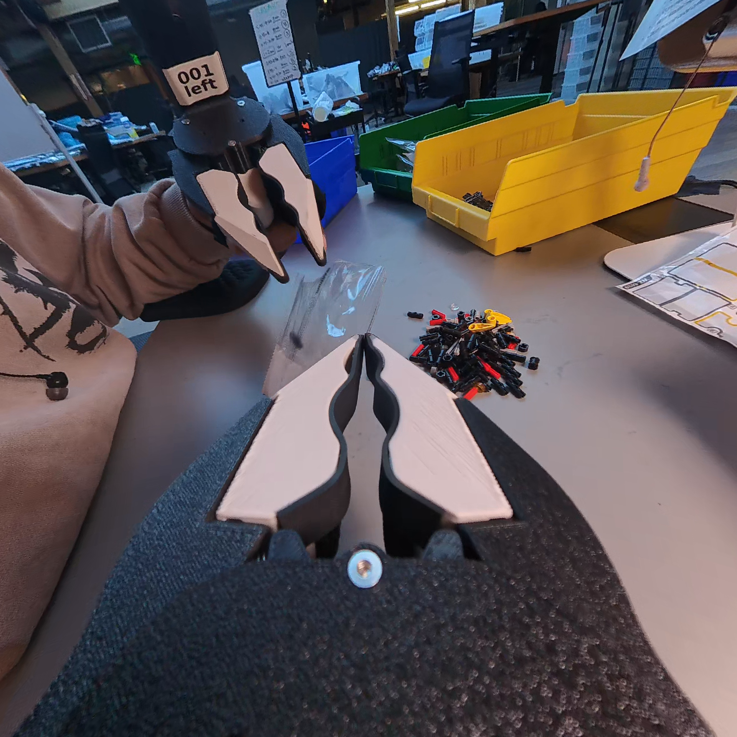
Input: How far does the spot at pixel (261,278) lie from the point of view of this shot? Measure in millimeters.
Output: 436
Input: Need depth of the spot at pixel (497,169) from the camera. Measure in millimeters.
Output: 498
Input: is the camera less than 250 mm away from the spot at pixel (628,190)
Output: nope
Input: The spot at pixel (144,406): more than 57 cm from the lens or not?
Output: nope
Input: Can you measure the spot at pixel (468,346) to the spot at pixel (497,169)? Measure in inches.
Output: 16.1
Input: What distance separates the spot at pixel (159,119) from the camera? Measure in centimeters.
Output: 402.8
